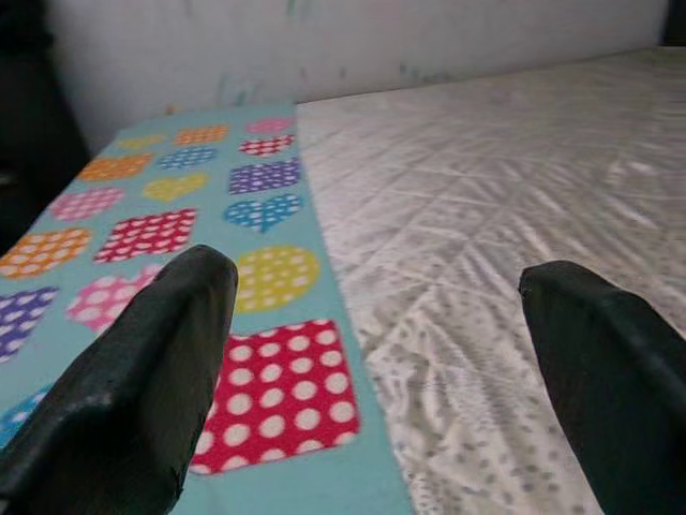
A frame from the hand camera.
spatial distance the spot at pixel <459, 363> to the spot at pixel <55, 302> (cm) = 47.6
nearest to cam (the spot at pixel <311, 498>|the spot at pixel <55, 302>) = spot at pixel <311, 498>
camera depth of the spot at pixel <421, 475> (cm) = 30.0
viewer distance to the spot at pixel <348, 457> (cm) = 31.4
estimated depth of the spot at pixel <459, 363> (cm) = 38.1
camera range to the spot at pixel <391, 202> (cm) = 66.4
